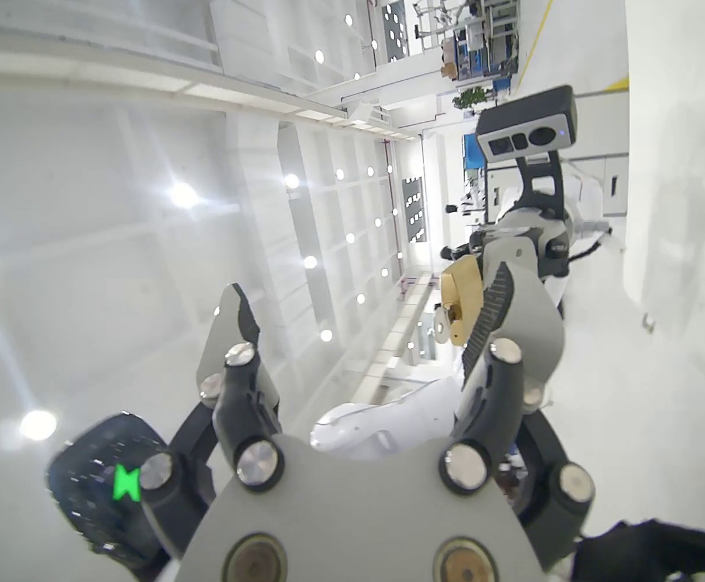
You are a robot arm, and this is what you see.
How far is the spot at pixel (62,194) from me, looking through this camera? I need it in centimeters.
207.8 cm
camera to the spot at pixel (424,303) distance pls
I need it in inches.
251.8 in
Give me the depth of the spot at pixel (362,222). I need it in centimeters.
566.0 cm
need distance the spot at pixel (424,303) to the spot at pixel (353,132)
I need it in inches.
154.8 in
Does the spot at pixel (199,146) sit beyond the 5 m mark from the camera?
no
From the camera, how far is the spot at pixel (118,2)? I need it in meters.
1.964 m
